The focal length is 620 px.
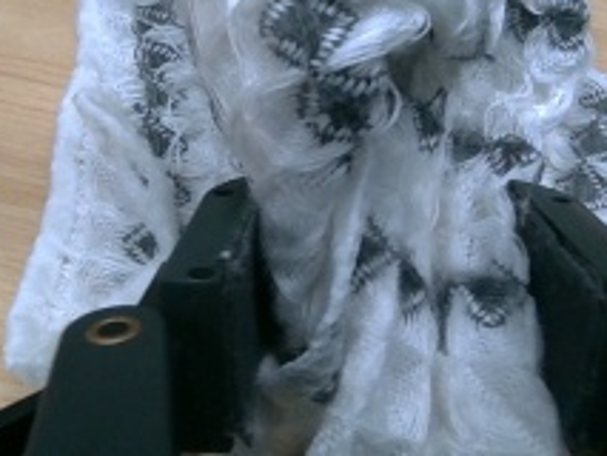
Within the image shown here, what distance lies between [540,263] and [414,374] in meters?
0.023

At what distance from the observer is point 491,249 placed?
0.084m

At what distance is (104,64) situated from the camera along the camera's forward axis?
10.8 centimetres

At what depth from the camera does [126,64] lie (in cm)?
10.8

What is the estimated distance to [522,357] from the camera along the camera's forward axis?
0.259 ft

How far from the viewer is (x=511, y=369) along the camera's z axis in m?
0.078

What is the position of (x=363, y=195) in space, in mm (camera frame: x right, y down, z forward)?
(8, -4, 79)

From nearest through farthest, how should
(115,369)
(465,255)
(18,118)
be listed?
(115,369)
(465,255)
(18,118)

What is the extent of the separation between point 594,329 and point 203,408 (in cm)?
4.6

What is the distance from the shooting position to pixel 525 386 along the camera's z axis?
7.7cm

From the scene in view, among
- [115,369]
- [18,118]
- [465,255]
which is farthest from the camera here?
[18,118]

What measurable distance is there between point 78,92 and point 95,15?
0.019 meters

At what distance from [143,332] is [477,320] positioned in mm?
42

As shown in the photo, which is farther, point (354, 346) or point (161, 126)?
point (161, 126)

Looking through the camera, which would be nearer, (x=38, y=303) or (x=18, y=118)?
(x=38, y=303)

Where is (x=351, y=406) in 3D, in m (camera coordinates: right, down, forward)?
(0.006, 0.021, 0.075)

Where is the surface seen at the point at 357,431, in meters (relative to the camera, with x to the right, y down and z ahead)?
(0.006, 0.024, 0.074)

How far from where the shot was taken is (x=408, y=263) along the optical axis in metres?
0.080

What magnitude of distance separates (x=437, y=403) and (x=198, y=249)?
0.115 feet

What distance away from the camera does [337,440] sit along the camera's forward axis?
0.239 feet

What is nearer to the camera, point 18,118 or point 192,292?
point 192,292

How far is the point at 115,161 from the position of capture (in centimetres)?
10.2
